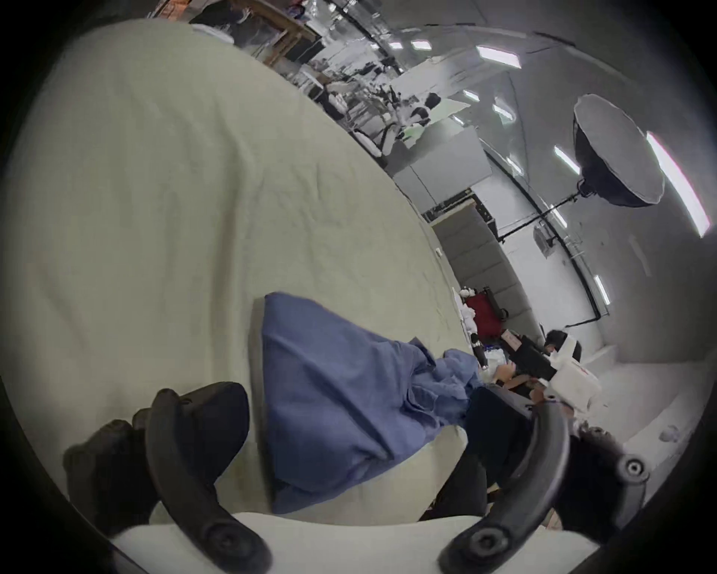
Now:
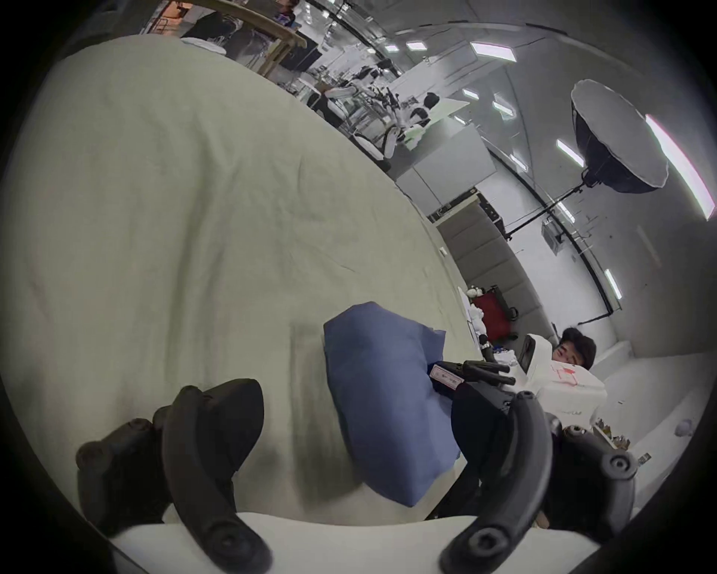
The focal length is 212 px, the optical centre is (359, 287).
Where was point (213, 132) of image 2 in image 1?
[234, 128]
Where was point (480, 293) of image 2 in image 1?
[472, 293]
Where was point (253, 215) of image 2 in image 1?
[282, 221]
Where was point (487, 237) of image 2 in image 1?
[482, 240]
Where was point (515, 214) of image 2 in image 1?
[508, 217]
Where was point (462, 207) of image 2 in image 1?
[458, 210]
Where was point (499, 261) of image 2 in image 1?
[492, 263]
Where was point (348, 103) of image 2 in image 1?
[348, 97]
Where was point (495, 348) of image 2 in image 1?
[485, 347]
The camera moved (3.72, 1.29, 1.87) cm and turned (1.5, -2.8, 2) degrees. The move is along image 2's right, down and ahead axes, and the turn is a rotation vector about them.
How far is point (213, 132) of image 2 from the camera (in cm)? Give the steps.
In image 1: (234, 128)
Lens distortion: too large to triangulate
Depth ≈ 19.2 cm
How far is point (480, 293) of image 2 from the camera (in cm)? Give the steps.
In image 1: (472, 293)
Lens distortion: too large to triangulate
Depth ≈ 97.9 cm
